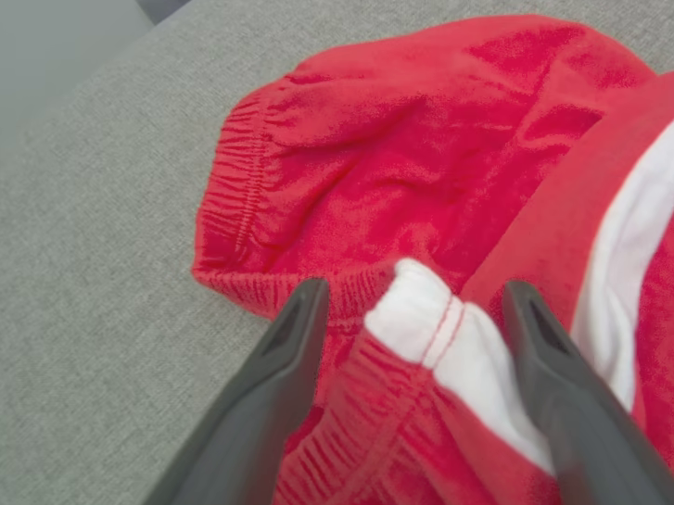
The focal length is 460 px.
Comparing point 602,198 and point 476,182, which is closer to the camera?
point 602,198

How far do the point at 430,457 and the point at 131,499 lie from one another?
12.1 centimetres

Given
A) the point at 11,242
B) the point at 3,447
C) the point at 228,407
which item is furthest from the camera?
the point at 11,242

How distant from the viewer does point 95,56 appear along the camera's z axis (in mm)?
536

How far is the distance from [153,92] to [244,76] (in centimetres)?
5.2

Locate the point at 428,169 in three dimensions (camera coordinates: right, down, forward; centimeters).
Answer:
(3.2, -2.9, 15.6)

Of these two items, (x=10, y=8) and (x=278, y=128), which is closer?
(x=278, y=128)

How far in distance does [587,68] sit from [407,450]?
0.471 ft

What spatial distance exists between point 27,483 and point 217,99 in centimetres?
17.1

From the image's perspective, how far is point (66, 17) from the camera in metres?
0.495

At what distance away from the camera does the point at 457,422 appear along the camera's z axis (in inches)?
3.32

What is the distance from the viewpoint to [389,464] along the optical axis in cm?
9.2

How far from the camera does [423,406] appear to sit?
8.8 cm

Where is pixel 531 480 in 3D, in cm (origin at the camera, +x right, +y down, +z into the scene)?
(3.5, 4.1, 7.6)

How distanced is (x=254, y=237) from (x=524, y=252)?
9.1 cm

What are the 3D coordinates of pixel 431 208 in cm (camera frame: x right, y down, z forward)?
(3.4, -1.6, 15.9)

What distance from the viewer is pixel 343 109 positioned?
15.3cm

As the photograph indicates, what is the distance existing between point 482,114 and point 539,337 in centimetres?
9.5

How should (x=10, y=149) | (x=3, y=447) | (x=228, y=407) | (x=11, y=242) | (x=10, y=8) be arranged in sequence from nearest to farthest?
(x=228, y=407), (x=3, y=447), (x=11, y=242), (x=10, y=149), (x=10, y=8)

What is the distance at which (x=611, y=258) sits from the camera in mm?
91

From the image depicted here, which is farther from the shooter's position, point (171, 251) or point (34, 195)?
point (34, 195)

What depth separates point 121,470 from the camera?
0.548ft

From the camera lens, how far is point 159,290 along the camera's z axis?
0.192 meters
